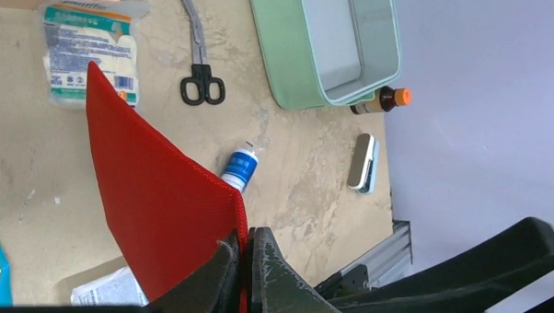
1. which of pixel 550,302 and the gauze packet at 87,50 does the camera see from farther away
the gauze packet at 87,50
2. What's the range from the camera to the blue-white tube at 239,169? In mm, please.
473 mm
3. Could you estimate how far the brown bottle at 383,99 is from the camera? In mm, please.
663 mm
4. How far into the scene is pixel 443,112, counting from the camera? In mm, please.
765 mm
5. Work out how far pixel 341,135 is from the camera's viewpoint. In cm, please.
68.9 cm
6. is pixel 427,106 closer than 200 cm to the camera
yes
